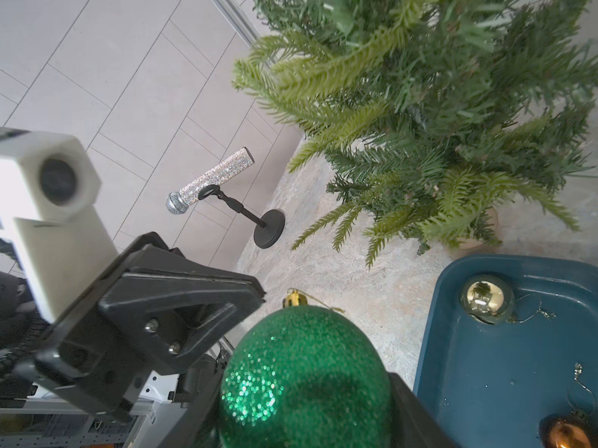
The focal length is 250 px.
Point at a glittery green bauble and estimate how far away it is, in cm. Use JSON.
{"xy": [305, 386], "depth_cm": 7.8}
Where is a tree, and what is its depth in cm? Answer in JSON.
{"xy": [410, 85], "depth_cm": 14.6}
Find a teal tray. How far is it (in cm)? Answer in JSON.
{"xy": [493, 378], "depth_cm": 31.0}
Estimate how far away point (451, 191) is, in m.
0.17
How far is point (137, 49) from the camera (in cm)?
58.8
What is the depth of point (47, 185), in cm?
12.2
